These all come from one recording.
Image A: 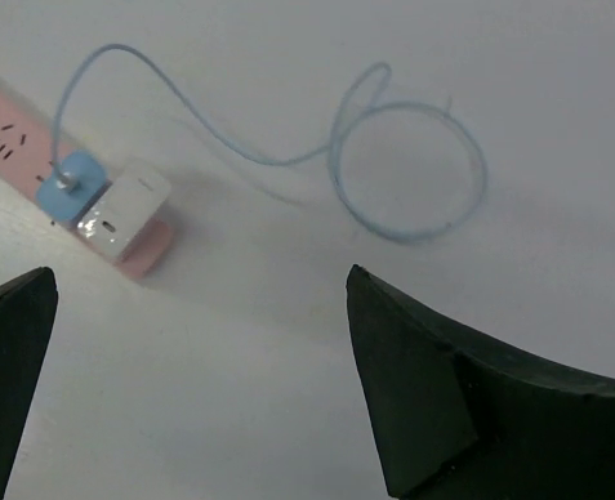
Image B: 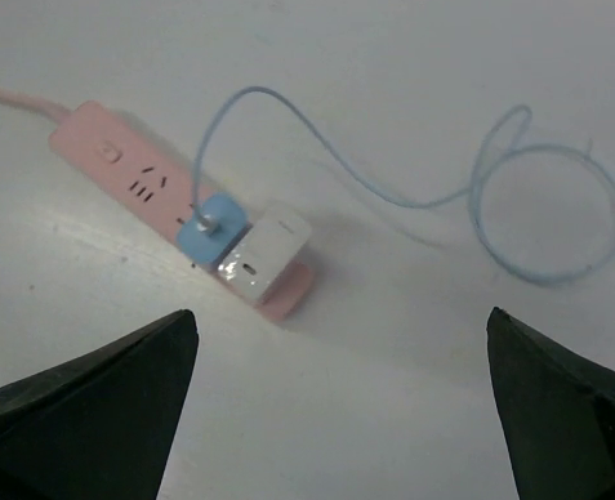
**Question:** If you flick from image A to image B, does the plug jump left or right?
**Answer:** right

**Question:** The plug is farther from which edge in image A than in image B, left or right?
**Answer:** right

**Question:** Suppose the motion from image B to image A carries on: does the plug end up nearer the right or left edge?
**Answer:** left

